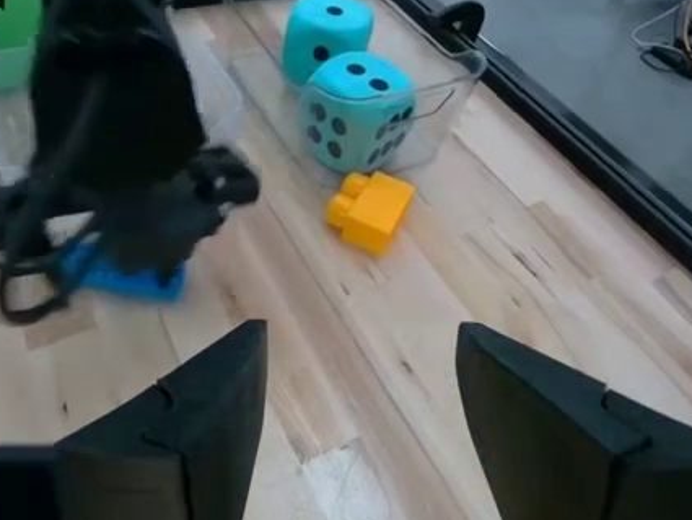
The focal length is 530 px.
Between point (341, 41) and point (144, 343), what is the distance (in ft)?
1.132

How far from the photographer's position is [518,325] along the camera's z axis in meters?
0.438

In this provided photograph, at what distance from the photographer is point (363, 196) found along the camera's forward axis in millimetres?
453

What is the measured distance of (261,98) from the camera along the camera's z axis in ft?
1.843

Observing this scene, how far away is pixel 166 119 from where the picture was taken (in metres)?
0.202

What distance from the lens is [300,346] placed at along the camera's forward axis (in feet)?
1.274

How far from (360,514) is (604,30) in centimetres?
317.8

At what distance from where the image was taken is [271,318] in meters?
0.398

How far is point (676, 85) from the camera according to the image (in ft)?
8.587

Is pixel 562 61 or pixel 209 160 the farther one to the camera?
pixel 562 61

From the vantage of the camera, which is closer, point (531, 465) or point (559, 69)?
point (531, 465)

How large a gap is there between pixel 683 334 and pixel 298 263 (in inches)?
13.01

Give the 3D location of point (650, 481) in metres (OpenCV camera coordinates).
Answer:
(0.031, 0.022, 0.056)

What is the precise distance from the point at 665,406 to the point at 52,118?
449 millimetres

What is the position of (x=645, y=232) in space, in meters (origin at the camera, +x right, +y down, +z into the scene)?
(0.294, -0.027, 0.538)

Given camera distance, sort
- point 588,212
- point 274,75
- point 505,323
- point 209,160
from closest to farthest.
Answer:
point 209,160
point 505,323
point 588,212
point 274,75

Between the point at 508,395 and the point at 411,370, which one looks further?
the point at 411,370

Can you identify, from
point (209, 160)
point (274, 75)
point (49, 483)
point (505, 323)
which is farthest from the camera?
point (274, 75)

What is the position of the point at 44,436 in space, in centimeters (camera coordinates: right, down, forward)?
(-18.7, 10.9, 31.7)

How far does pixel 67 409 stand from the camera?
329 millimetres

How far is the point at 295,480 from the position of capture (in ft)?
1.084

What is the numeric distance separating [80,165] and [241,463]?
0.159 m

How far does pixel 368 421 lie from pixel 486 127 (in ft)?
1.237
